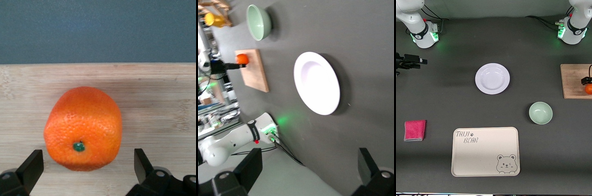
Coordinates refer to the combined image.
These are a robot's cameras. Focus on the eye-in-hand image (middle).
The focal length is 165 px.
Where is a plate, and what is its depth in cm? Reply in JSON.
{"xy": [317, 83], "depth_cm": 57.8}
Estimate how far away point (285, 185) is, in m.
0.83
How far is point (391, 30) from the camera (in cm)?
34.5
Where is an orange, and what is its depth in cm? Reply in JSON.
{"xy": [242, 59], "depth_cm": 91.8}
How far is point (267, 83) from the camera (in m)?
0.89
